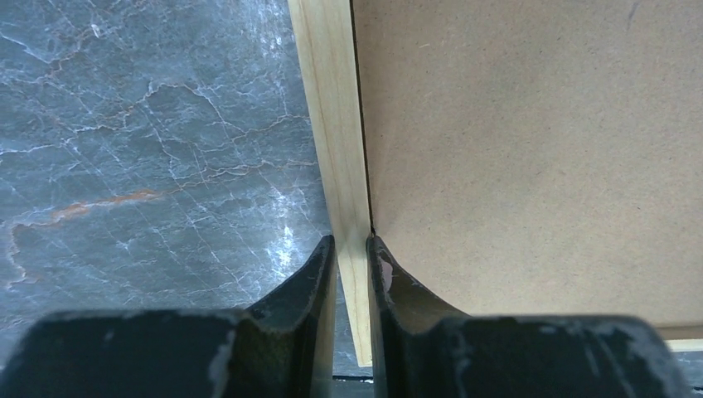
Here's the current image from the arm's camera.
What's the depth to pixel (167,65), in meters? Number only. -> 0.111
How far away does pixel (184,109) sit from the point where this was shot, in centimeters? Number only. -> 12.1
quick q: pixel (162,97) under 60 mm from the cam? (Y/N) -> N
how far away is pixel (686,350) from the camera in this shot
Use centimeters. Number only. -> 20.8
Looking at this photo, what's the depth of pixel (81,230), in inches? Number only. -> 6.3
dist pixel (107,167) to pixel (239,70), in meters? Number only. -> 0.070
